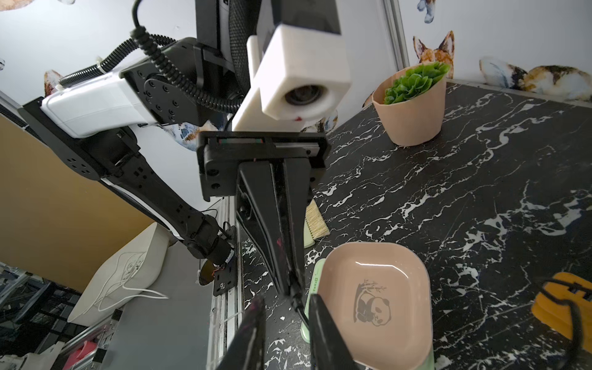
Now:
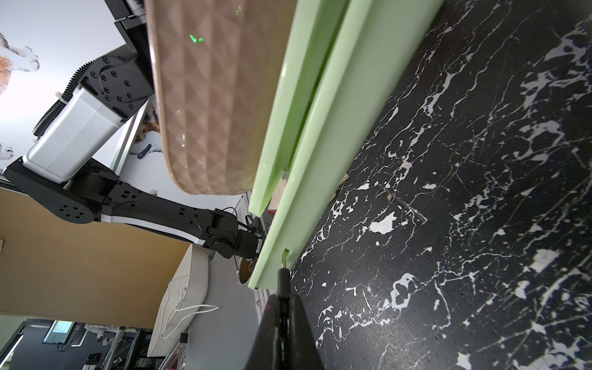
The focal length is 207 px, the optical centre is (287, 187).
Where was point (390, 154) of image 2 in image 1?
[368, 232]
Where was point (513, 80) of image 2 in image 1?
[463, 225]
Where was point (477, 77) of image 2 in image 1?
[443, 209]
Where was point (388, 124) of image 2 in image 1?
[373, 207]
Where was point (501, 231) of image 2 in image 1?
hidden
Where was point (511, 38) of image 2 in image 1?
[471, 194]
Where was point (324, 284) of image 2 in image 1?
[282, 318]
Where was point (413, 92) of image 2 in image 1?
[398, 191]
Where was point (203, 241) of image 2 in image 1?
[181, 238]
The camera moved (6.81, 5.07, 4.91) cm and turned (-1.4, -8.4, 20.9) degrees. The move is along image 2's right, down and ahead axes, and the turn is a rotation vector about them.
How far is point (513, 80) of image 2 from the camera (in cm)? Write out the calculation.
In image 1: (463, 225)
Lens distortion: small, but non-square pixels can throw off triangulation
Depth ≈ 23.2 cm
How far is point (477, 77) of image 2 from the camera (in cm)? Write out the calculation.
In image 1: (443, 209)
Lens distortion: small, but non-square pixels can throw off triangulation
Depth ≈ 26.5 cm
